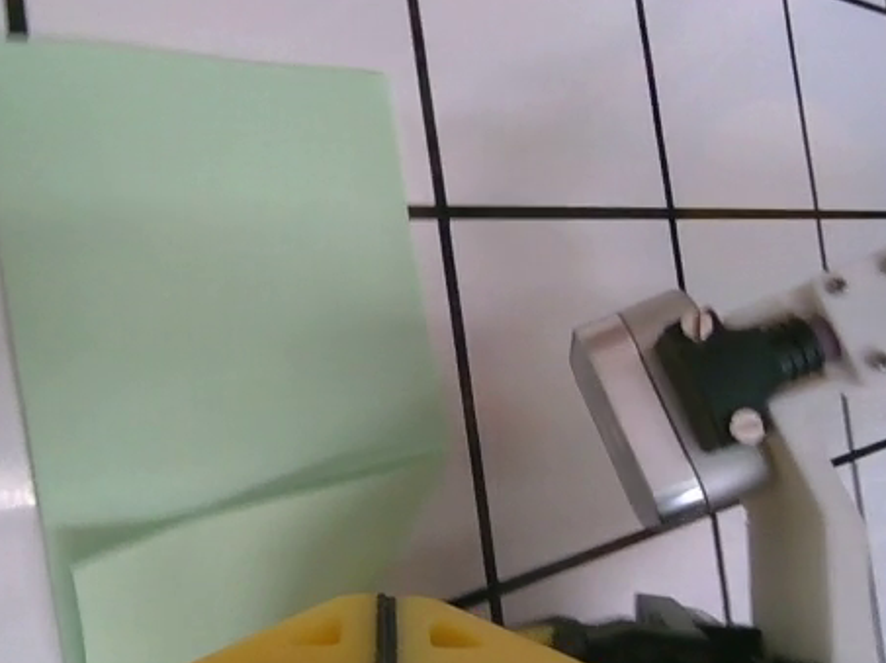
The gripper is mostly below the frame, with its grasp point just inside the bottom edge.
Still short of the paper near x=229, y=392 after the jaws advance 0.1 m straight ahead? Return JSON.

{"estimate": false}

teleop check: sideways distance from claw to the paper in m? Return JSON. Use signs: + is right.

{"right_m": -0.033}

